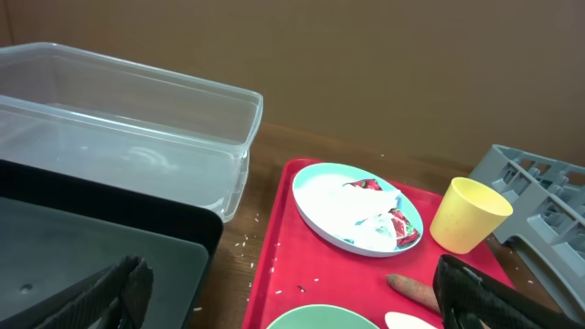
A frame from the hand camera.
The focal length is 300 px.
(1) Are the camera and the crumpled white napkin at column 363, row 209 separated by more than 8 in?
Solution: Yes.
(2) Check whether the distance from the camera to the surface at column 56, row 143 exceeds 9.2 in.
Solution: Yes.
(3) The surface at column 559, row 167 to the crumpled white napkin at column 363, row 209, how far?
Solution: Around 15.9 in.
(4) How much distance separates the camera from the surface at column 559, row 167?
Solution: Around 20.7 in.
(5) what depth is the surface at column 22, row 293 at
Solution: Around 8.8 in.
